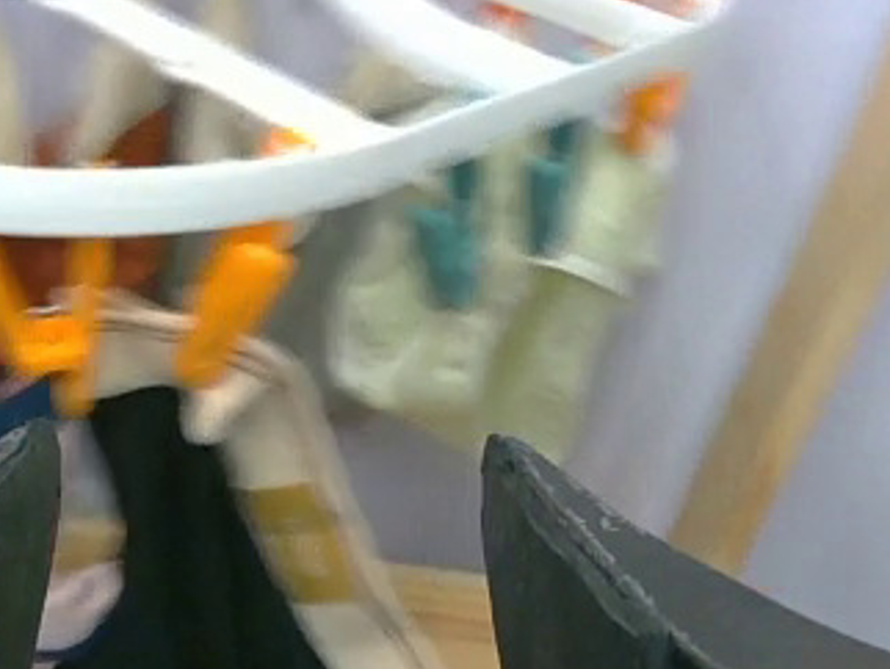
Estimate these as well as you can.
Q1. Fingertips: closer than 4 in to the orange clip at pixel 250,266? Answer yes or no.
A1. no

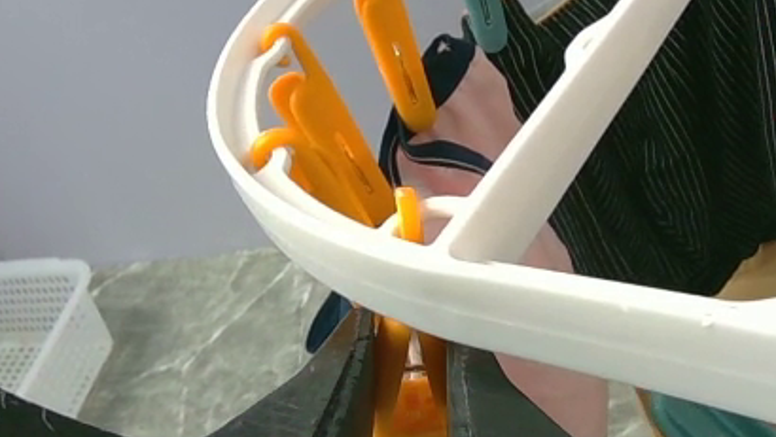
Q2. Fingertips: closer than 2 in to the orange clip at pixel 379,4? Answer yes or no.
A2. no

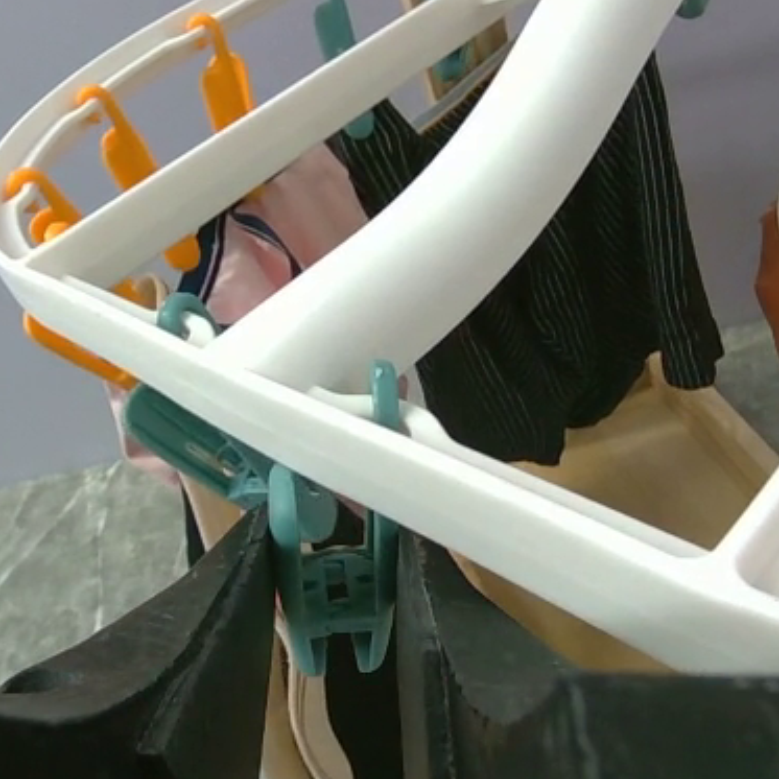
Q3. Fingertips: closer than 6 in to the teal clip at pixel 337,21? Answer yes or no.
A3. no

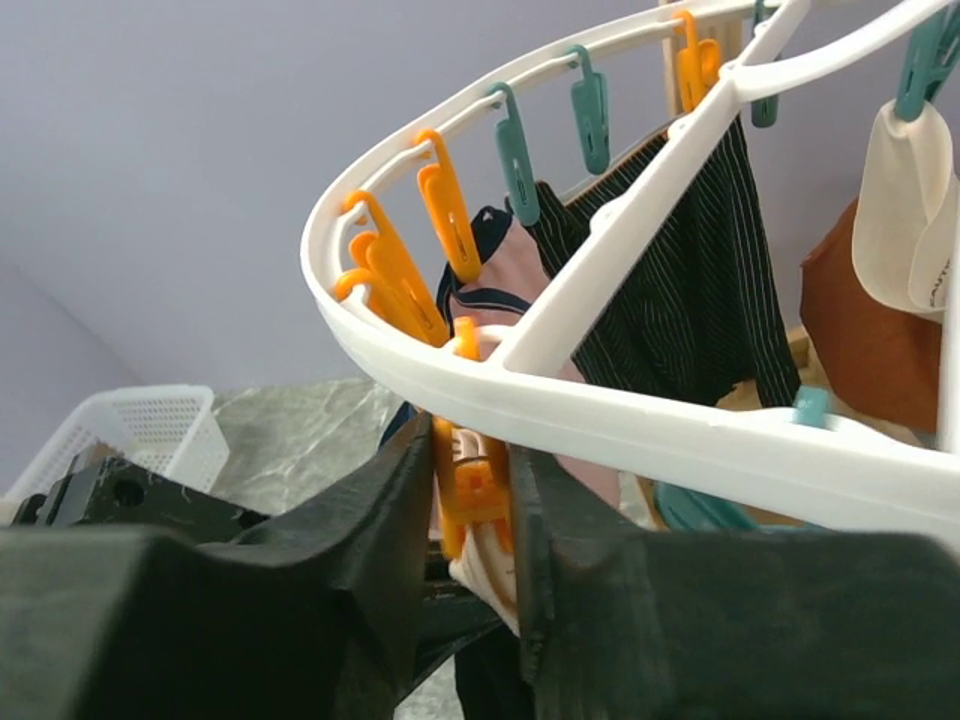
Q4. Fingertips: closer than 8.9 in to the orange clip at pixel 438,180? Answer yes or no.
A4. yes

